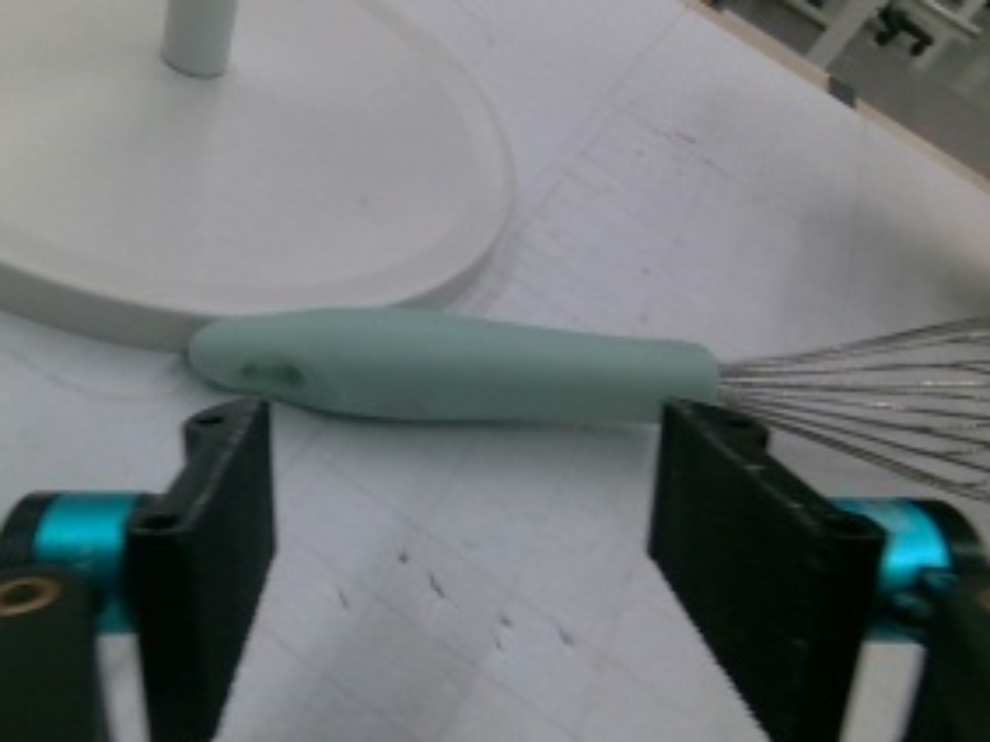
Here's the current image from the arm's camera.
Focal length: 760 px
If you kept only the pixel columns with index below width / 2, would the whisk still be visible?
no
Coming at the whisk from the side opposite the mint-green handle: is that the right or left in the camera image?
right
